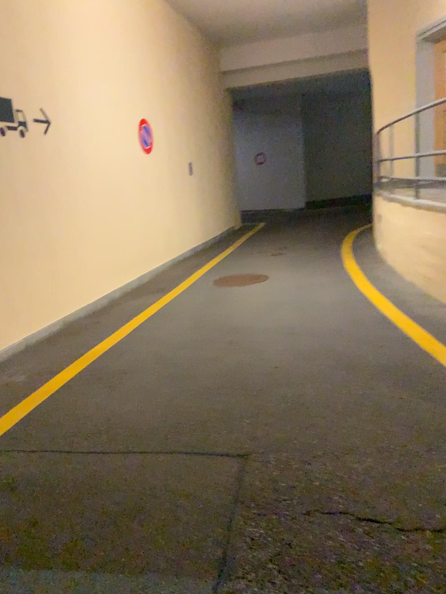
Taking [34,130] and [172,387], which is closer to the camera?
[172,387]

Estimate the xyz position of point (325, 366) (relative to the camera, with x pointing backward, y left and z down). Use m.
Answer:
(-3.47, -0.73, 0.54)

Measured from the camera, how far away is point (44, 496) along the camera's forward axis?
2357 mm

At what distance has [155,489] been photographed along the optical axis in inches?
91.2

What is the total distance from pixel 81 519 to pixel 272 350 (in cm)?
206

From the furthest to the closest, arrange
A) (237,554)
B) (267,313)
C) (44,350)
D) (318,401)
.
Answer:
(267,313)
(44,350)
(318,401)
(237,554)

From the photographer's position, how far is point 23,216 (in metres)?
4.60

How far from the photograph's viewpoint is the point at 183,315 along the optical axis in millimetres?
4973

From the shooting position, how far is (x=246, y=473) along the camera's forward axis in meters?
2.36

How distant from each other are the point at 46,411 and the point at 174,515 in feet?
4.67

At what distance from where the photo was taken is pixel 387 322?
418 centimetres

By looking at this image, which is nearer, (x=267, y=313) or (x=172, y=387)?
(x=172, y=387)

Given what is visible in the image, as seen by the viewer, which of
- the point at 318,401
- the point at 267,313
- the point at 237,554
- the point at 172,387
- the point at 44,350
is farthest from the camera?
the point at 267,313

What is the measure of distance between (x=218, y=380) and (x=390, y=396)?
1.14 meters

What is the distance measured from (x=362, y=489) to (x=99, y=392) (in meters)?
1.93

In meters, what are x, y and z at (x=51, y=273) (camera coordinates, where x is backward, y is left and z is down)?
(-4.76, 1.65, -0.16)

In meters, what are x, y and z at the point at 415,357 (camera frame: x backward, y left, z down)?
(-3.49, -1.37, 0.47)

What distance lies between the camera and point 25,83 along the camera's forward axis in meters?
4.61

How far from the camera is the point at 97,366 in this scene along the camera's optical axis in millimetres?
3877

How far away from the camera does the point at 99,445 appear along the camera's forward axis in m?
2.73

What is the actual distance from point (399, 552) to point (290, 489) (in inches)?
20.7

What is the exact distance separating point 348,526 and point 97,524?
1.06 meters
